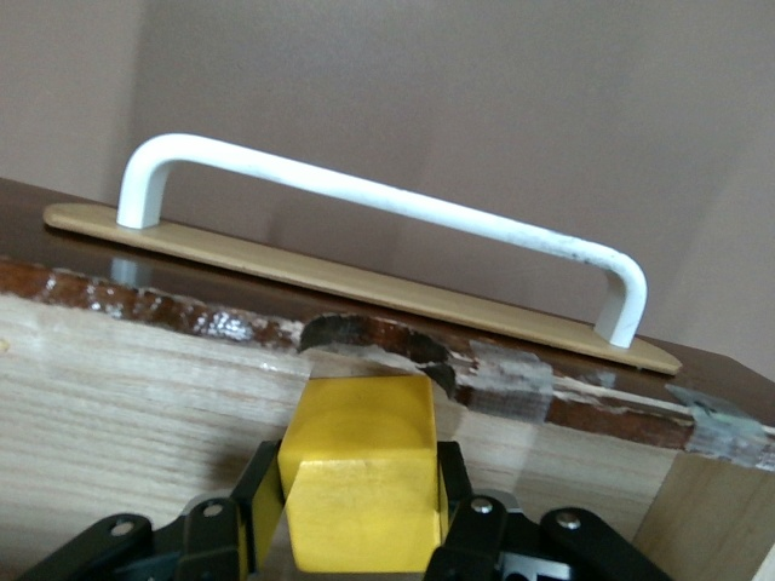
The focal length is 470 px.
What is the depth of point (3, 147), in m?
0.26
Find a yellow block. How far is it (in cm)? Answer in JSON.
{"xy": [359, 469], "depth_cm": 13.8}
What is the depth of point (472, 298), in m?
0.16
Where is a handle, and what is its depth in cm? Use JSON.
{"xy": [390, 201], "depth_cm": 13.5}
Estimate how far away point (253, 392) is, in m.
0.19
